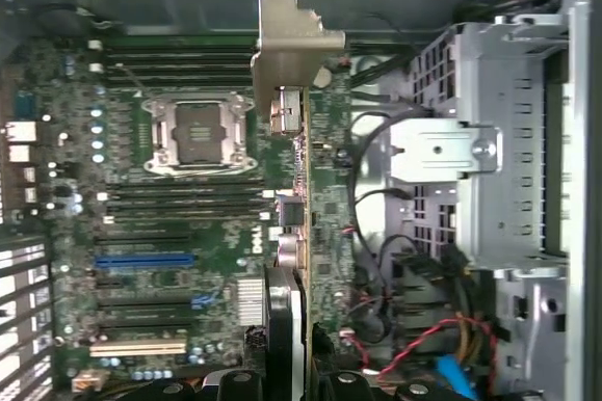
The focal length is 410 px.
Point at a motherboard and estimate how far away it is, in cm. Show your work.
Pixel: (157, 183)
Endpoints: (12, 213), (345, 197)
Size in pixels = sqrt((345 - 12)^2 + (213 - 197)^2) = 333 px
Physical size: about 30.0 cm
Depth = focal length * physical size / size in pixels = 410 * 30.0 / 333 = 36.9 cm
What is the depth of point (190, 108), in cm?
37.7
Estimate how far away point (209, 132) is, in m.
0.379
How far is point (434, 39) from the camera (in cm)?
38.4
